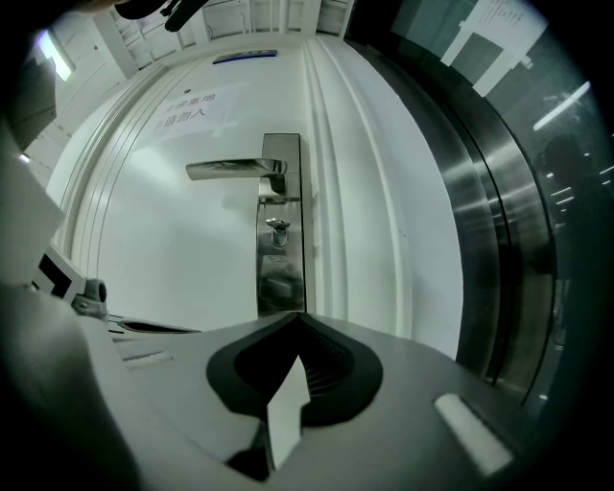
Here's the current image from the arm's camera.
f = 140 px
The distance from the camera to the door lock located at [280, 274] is 19.1 cm.
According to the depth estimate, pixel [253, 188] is 22.1 cm from the camera.
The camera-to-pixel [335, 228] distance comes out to 18.5 cm.
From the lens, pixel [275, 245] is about 19.6 cm away.
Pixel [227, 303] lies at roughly 18.6 cm from the camera.
